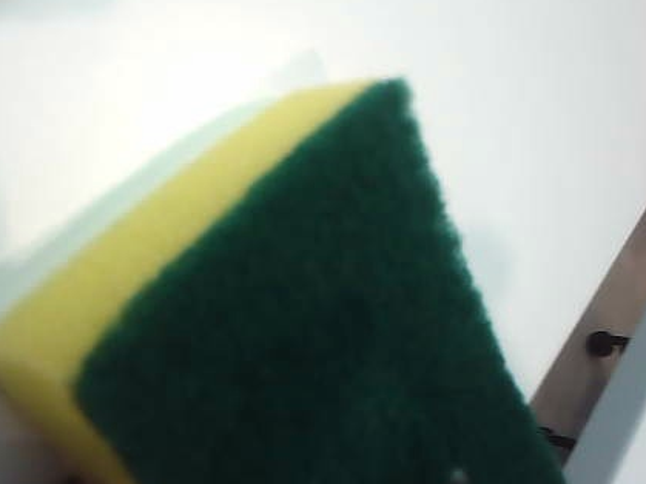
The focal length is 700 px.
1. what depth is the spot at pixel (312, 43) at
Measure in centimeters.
approx. 12.6 cm
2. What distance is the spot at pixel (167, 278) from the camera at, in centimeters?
approx. 8.0 cm
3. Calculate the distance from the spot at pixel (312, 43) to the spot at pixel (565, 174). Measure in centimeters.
approx. 9.7 cm
